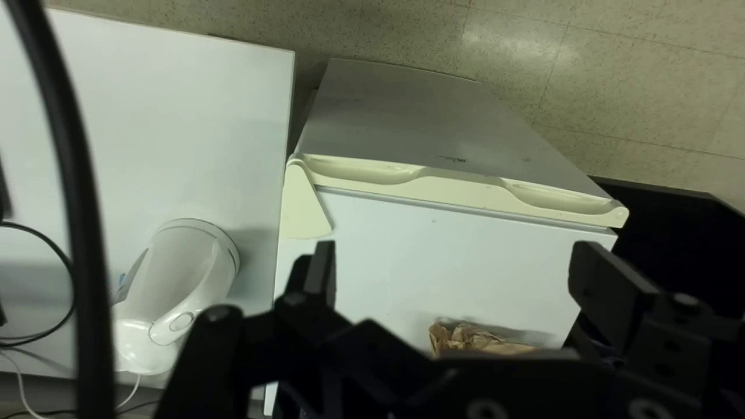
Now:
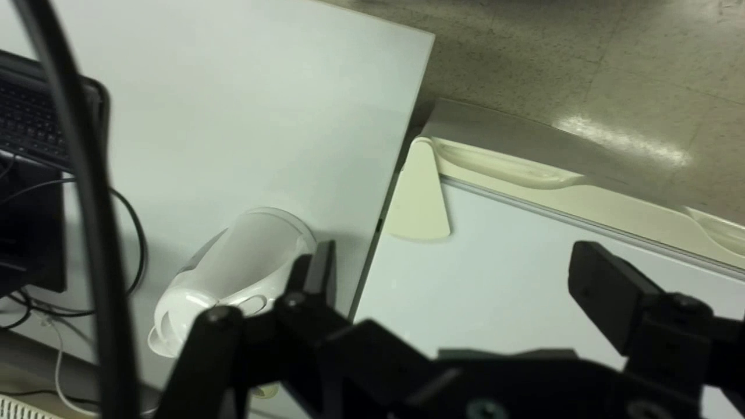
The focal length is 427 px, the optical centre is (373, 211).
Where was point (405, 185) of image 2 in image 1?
[287, 200]
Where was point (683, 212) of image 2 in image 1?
[499, 184]
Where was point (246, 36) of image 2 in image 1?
[116, 72]
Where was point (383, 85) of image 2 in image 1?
[257, 100]
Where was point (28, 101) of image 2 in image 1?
out of view
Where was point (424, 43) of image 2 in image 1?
[287, 59]
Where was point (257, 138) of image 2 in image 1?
[154, 161]
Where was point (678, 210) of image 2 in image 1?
[495, 184]
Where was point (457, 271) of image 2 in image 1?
[346, 254]
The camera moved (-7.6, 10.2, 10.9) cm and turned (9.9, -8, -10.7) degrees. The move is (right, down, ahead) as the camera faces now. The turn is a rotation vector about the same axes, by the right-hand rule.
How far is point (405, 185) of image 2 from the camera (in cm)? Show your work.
Same point in image 1: (287, 200)
Lens distortion: small
Without the rotation = (287, 200) rotated by (-9.9, 8, 10.7) degrees = (344, 263)
Parallax in y = 263 − 185 = 78 px
Pixels from centre = 263 − 211 = 52 px
Depth = (focal length × move down − pixels from centre × move ahead) ÷ parallax = (427 × 10.2 − 52 × 10.9) ÷ 78 = (4355.4 − 566.8) ÷ 78 = 3788.6 ÷ 78 = 48.6 cm
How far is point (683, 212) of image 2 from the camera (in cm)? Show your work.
Same point in image 1: (499, 184)
Lens distortion: small
Without the rotation = (499, 184) rotated by (-9.9, 8, 10.7) degrees = (564, 290)
Parallax in x = 564 − 683 = -119 px
Pixels from centre = 564 − 373 = 191 px
Depth = (focal length × move right − pixels from centre × move ahead) ÷ parallax = (427 × (-7.6) − 191 × 10.9) ÷ (-119) = (-3245.2 − 2081.9) ÷ (-119) = -5327.1 ÷ (-119) = 44.8 cm
